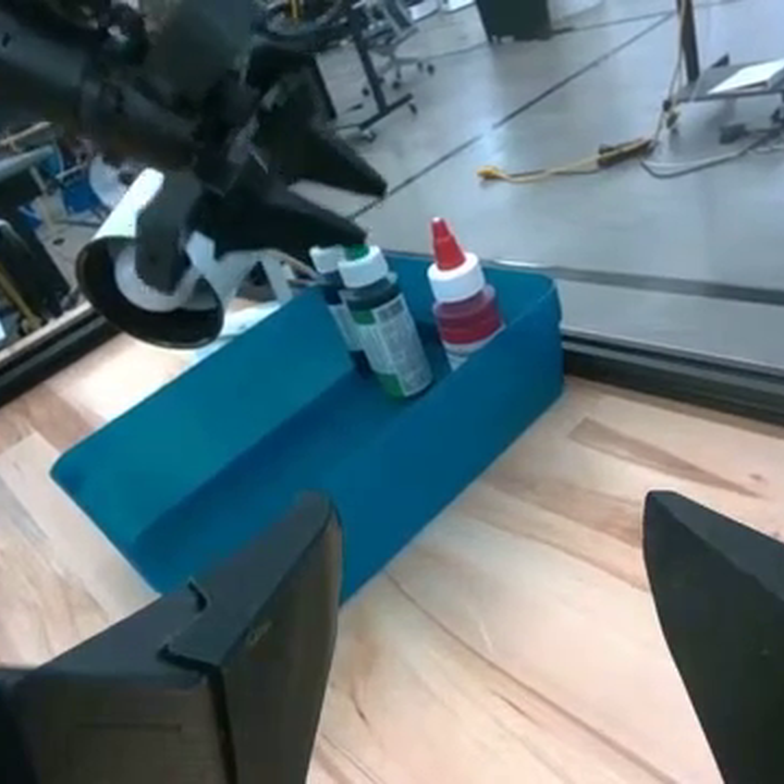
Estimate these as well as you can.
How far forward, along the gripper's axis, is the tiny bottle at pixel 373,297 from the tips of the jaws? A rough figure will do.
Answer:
317 millimetres
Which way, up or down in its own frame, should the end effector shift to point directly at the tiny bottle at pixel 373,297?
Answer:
Down
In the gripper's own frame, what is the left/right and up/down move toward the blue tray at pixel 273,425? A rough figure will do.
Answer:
Left by 115 millimetres and down by 131 millimetres
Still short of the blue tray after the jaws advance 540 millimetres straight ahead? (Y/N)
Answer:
N
